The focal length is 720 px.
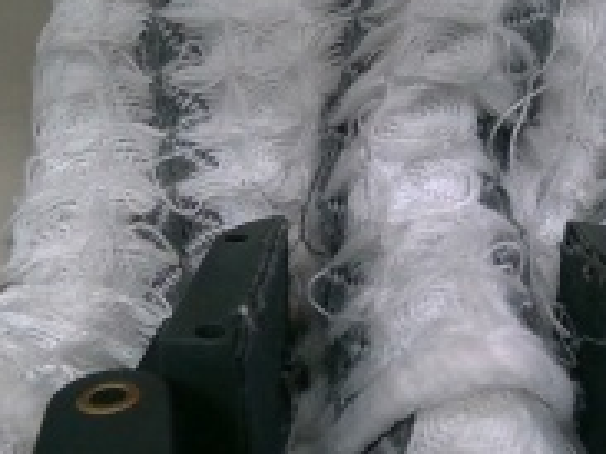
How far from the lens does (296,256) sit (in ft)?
0.32

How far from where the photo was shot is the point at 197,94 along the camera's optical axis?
0.364 ft

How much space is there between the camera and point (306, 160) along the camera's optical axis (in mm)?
105

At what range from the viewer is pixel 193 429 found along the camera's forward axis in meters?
0.07

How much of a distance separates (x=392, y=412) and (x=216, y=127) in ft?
0.17

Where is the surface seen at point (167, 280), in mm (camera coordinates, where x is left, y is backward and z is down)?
(18, -99, 7)

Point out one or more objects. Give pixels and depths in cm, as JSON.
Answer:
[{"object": "white towel", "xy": [442, 107], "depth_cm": 9.9}]

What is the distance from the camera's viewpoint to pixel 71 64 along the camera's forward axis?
4.49 inches

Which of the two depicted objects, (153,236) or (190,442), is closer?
(190,442)

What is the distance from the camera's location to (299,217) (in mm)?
102

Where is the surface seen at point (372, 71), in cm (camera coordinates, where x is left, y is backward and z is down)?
(-1.0, -10.5, -2.3)

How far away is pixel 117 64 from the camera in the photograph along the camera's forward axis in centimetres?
11.4

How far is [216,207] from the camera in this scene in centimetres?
10.4

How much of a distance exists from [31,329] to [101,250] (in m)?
0.01

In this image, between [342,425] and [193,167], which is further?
[193,167]

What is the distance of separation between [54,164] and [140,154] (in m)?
0.01

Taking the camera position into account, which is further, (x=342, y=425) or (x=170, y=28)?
(x=170, y=28)
